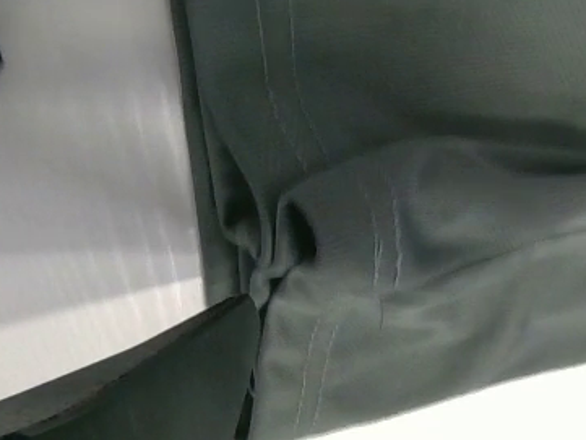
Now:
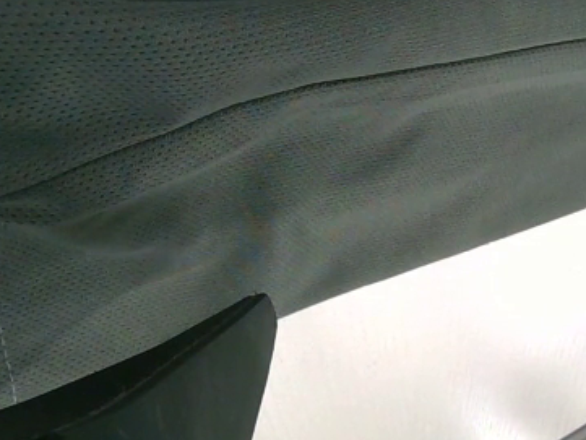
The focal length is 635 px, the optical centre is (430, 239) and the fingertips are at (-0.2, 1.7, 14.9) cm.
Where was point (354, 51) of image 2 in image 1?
out of view
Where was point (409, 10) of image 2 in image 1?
out of view
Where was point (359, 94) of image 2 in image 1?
out of view
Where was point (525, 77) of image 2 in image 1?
out of view
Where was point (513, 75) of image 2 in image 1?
out of view
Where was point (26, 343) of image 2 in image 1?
[333, 383]
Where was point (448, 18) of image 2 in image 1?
out of view
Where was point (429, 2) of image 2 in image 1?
out of view
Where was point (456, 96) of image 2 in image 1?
out of view
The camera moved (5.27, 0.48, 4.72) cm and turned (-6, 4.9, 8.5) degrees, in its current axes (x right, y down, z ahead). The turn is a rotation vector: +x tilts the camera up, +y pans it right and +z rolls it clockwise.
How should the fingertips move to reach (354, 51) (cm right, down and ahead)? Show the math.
In image 1: out of view, so can't triangulate
Depth by eye: about 13.1 cm
Right of the camera = (x - centre x) * depth / focal length = (354 - 430) * 13.1 / 635 = -1.6 cm
Down from the camera = (y - centre y) * depth / focal length = (51 - 239) * 13.1 / 635 = -3.9 cm
Offset = (right, down, depth) - fingertips = (-1.6, -3.9, 13.1) - (-0.2, 1.7, 14.9) = (-1.4, -5.6, -1.8) cm
If I closed now, would that point be between the fingertips? no
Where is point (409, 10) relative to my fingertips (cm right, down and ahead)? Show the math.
In image 1: out of view, so can't triangulate
Depth by eye: about 13.6 cm
Right of the camera = (x - centre x) * depth / focal length = (409 - 430) * 13.6 / 635 = -0.4 cm
Down from the camera = (y - centre y) * depth / focal length = (10 - 239) * 13.6 / 635 = -4.9 cm
Offset = (right, down, depth) - fingertips = (-0.4, -4.9, 13.6) - (-0.2, 1.7, 14.9) = (-0.2, -6.6, -1.3) cm
If I closed now, would that point be between the fingertips? no
